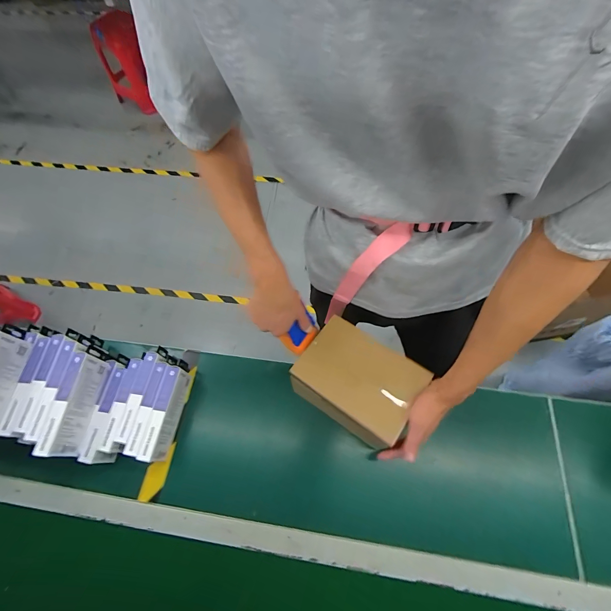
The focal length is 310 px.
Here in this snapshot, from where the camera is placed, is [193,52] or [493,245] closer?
[193,52]

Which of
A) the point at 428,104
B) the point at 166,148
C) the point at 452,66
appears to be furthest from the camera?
the point at 166,148

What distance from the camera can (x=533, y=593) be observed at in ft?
1.70

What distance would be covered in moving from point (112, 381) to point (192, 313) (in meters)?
1.19

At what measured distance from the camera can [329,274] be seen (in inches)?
20.69

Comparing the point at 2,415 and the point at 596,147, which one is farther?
the point at 2,415

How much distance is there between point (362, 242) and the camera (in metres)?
0.43

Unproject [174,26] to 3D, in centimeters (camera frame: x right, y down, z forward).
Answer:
(-10.9, -23.1, 25.7)

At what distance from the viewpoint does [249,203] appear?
44.1cm

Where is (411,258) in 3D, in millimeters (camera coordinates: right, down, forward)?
(142, -62, 417)

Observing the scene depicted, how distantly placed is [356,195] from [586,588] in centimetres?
74.3

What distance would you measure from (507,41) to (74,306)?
1.96 metres

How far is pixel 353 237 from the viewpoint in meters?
0.44

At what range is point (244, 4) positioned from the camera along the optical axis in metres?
0.22

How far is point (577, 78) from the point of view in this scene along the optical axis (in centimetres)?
18.5

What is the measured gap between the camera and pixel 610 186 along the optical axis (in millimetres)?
255

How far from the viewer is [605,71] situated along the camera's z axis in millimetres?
178

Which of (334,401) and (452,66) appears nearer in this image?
(452,66)

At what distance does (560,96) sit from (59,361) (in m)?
0.76

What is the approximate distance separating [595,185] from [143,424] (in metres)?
0.72

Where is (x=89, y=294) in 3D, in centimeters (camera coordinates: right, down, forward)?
(-116.9, -5.7, 168.0)

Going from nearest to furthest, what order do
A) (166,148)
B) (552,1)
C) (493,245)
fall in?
(552,1) → (493,245) → (166,148)

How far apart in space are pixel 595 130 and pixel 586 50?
90mm
